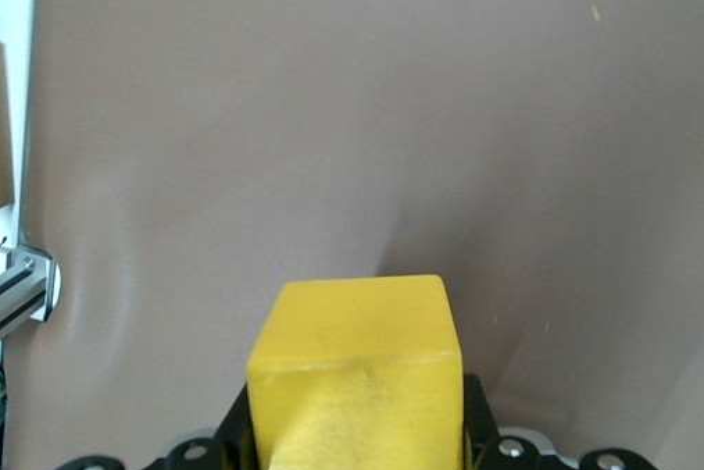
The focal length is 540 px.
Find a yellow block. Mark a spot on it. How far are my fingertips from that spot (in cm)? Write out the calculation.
Where the fingertips would meet: pixel (365, 397), depth ≈ 16.4 cm
Yellow block: pixel (356, 365), depth ≈ 12.7 cm
Ahead = object depth − fingertip depth = 12.7 − 16.4 = -3.7 cm
Right of the fingertips ≈ 0.0 cm
Down from the fingertips ≈ -2.1 cm
Total distance = √(ahead² + right² + down²) = √((-3.7)² + 0.0² + (-2.1)²) = 4.3 cm
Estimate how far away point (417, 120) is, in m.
0.380
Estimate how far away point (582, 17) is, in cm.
35.6
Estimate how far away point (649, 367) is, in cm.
40.6
